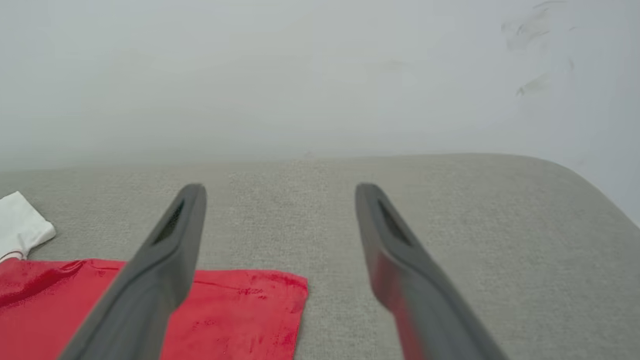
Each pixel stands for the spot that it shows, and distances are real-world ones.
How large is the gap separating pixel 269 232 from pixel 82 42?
48.6 centimetres

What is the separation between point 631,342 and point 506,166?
0.781ft

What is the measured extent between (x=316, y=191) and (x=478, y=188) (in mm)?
172

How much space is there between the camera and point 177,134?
2.154ft

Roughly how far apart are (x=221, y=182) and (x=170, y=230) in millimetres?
366

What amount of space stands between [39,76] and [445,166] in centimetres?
67.2

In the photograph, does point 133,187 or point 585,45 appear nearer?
point 133,187

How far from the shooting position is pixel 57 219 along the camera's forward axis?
0.386 metres

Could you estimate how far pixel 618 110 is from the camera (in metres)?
0.635

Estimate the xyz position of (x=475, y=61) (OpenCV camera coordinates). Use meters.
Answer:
(0.234, -0.180, 0.591)

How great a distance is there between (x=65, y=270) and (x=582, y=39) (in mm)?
720

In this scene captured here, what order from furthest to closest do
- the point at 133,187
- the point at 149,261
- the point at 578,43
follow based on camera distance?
the point at 578,43
the point at 133,187
the point at 149,261

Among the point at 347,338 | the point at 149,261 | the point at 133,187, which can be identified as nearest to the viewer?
the point at 149,261

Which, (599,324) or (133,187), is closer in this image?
(599,324)

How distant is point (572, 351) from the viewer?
0.265m

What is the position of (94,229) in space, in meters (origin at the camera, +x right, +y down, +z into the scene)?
(-0.235, 0.052, 0.368)

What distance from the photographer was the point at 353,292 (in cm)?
30.0

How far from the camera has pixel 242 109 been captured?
63.2cm

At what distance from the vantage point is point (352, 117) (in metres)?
0.641

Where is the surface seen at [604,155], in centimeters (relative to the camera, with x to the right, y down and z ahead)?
(47.9, -4.2, 68.0)

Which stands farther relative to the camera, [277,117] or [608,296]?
[277,117]

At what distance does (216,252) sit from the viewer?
33.6 cm

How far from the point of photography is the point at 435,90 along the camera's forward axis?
0.616 m
